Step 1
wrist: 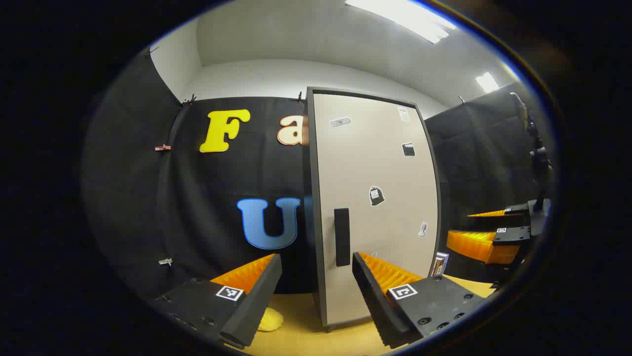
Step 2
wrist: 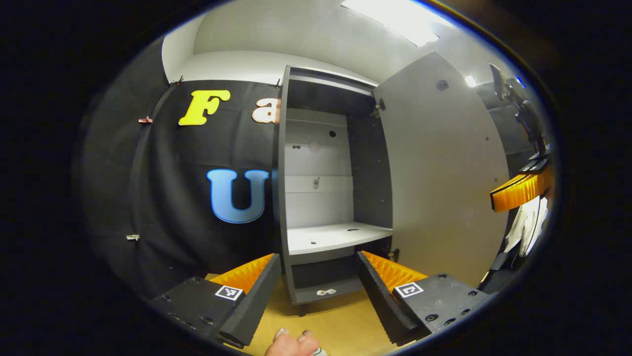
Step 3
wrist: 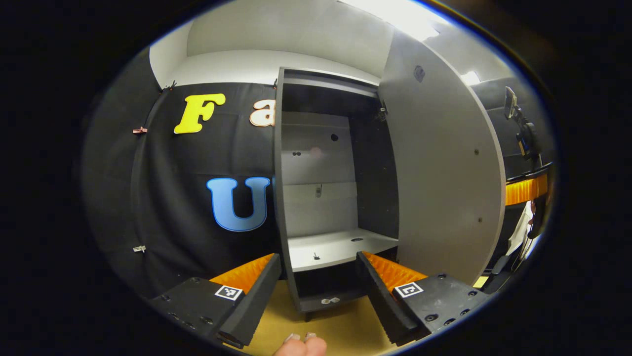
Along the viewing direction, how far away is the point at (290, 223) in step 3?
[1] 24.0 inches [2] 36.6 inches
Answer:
1
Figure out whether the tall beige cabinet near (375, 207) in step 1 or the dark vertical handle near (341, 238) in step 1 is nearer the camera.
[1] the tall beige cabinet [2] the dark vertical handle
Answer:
2
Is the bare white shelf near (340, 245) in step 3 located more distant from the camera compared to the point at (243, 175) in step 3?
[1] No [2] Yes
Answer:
1
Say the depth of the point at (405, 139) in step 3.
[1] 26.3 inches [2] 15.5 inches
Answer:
2
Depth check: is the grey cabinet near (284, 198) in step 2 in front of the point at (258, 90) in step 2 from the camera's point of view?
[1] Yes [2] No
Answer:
1
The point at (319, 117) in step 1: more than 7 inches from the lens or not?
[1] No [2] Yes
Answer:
2
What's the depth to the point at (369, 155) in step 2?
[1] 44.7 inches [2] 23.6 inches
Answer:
2
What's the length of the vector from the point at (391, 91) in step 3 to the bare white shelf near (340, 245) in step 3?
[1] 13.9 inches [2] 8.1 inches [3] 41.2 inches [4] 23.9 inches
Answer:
4
